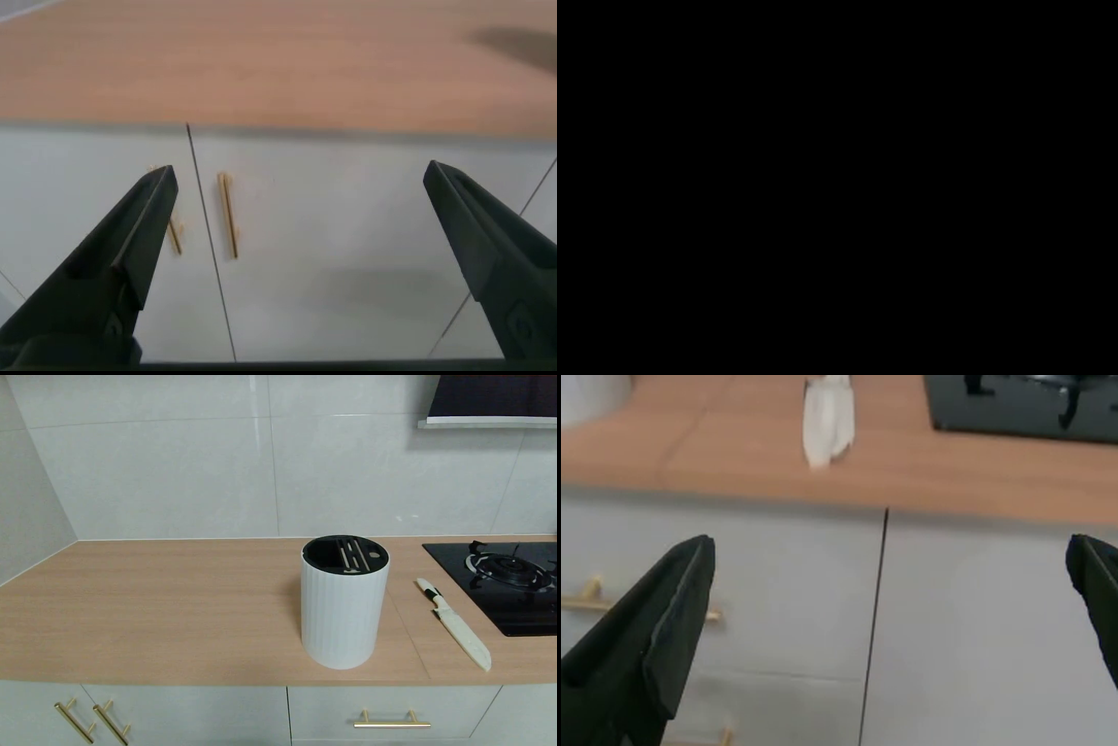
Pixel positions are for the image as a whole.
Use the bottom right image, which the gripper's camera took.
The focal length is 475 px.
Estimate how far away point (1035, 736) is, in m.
0.618
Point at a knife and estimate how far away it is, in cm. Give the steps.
Location: (827, 415)
Endpoints: (804, 403), (853, 403)
Apparent size = 853 - 804 = 49 px
Real size ≈ 4.0 cm
Distance from the camera = focal length × real size / apparent size = 475 × 4.0 / 49 = 38.8 cm
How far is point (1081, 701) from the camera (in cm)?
56.1
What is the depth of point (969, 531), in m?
0.384
